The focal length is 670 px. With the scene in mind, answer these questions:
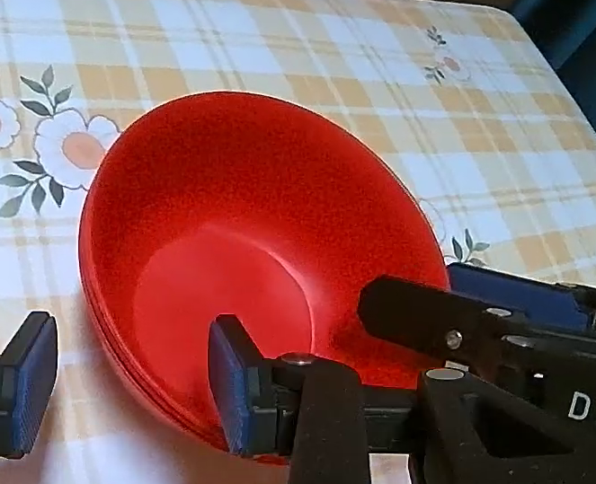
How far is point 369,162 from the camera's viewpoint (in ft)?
0.723

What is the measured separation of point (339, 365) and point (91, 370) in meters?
0.118

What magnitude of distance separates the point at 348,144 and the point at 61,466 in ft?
0.446

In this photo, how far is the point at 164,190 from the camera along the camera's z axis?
0.210 m

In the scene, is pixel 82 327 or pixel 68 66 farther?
pixel 68 66

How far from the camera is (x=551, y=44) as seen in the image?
64.0 centimetres

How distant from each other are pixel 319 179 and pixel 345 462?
0.153 m

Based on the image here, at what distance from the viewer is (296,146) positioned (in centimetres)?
22.1

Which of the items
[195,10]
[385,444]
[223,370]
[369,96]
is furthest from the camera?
[369,96]

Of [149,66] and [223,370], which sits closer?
[223,370]

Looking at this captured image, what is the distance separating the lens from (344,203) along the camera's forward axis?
226mm

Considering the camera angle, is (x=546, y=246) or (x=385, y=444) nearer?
(x=385, y=444)

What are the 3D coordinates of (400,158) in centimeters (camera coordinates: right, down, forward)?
(5.3, -4.1, 33.9)

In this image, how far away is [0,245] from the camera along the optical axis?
210 millimetres

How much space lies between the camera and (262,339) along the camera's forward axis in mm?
218

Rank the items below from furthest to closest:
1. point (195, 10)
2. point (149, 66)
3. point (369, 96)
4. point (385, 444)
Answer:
point (369, 96) > point (195, 10) > point (149, 66) > point (385, 444)

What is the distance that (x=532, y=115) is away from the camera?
43.9 cm

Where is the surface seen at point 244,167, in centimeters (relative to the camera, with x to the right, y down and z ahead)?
(-1.8, -2.5, 22.2)

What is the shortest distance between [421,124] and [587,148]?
174 mm

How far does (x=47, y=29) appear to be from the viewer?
0.885 feet

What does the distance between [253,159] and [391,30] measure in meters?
0.231

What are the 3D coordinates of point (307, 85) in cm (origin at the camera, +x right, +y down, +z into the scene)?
(0.6, -7.8, 33.2)

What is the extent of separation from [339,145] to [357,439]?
0.478ft
